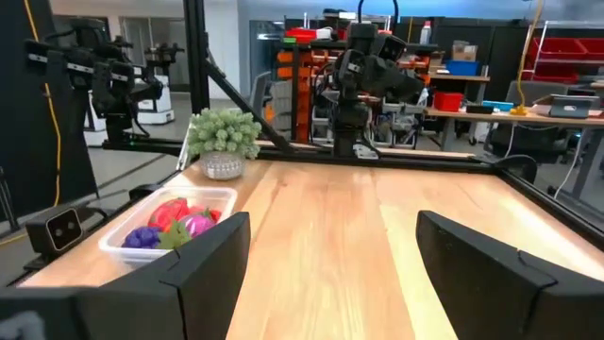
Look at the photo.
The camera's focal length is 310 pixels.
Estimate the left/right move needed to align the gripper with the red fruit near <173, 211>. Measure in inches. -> 7.1 inches to the left
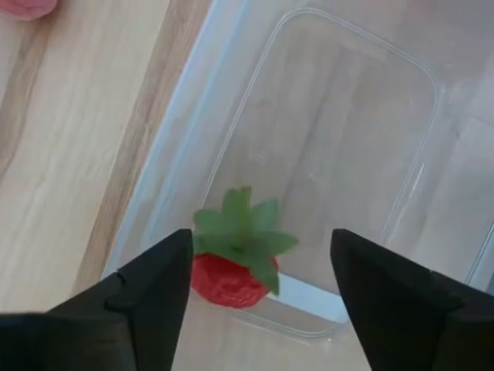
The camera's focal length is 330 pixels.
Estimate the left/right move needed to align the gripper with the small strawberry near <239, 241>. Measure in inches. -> 0.3 inches to the left
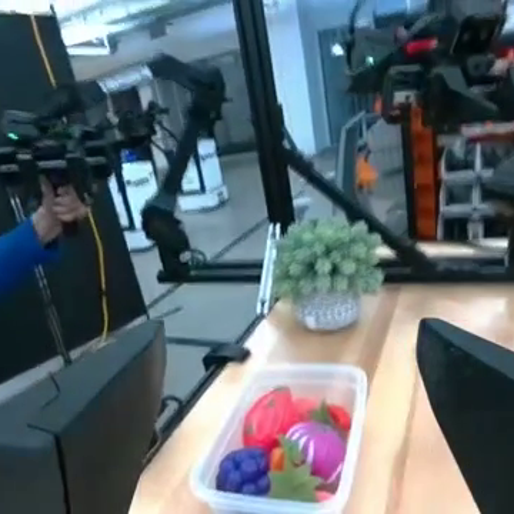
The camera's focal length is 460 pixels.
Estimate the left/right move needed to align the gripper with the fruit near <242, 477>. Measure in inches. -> 0.6 inches to the left
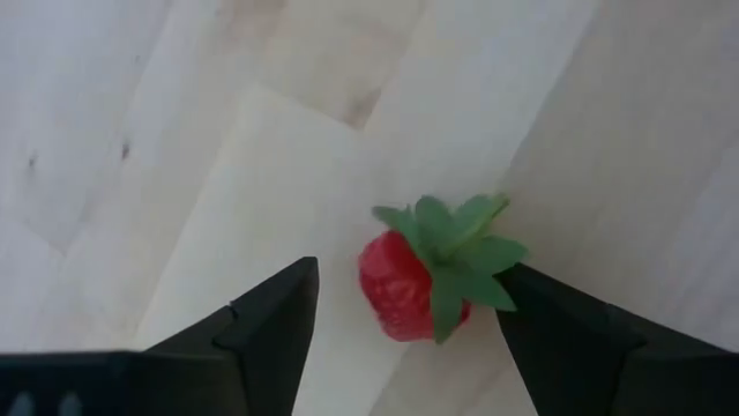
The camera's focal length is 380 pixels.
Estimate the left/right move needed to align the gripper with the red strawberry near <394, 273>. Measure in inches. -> 0.2 inches to the left
